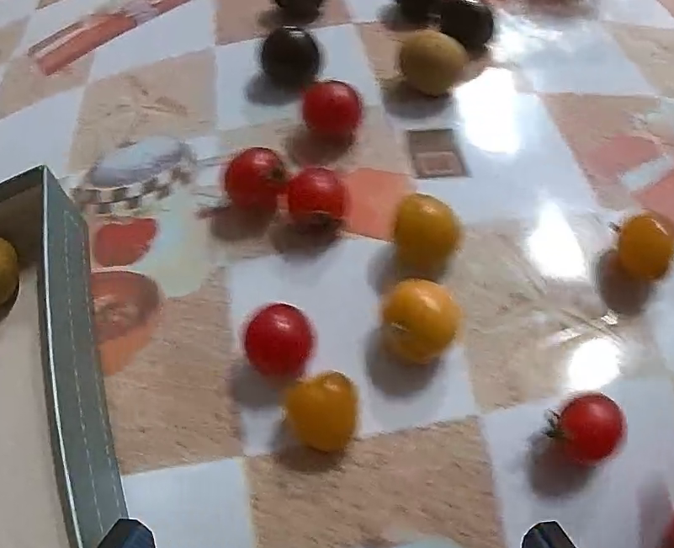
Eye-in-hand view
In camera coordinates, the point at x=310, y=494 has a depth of 129 millimetres.
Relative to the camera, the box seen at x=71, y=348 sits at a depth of 130 millimetres.
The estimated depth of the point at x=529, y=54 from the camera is 217 millimetres.
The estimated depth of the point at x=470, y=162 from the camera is 182 millimetres.
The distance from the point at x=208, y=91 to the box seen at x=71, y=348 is 131 millimetres.
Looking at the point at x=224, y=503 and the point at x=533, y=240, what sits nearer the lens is the point at x=224, y=503.
